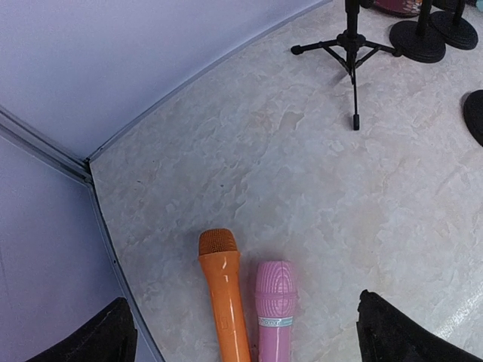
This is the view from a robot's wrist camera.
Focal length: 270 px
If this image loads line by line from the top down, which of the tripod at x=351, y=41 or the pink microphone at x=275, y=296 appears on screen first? the tripod
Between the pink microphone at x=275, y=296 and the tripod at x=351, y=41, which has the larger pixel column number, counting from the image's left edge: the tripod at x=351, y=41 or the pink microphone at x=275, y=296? the tripod
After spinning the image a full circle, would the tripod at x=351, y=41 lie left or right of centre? right
